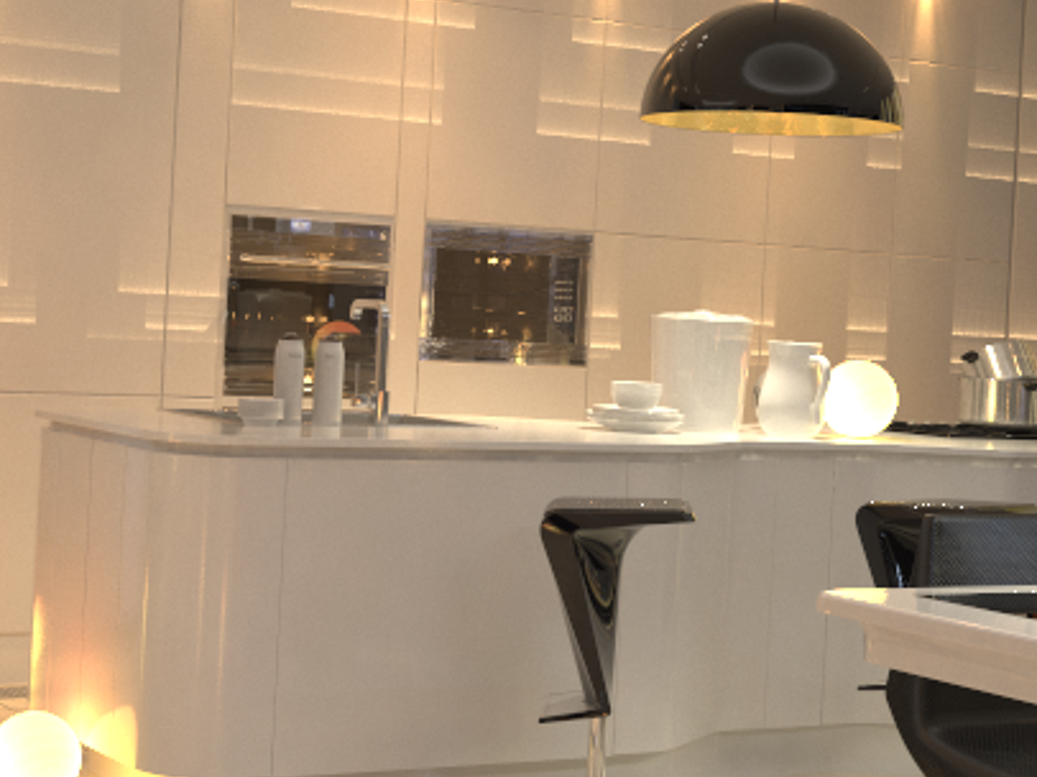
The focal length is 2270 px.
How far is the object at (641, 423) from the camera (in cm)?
601.2
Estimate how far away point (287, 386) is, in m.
5.386
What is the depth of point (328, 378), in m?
5.439
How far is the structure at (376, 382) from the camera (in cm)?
560.1
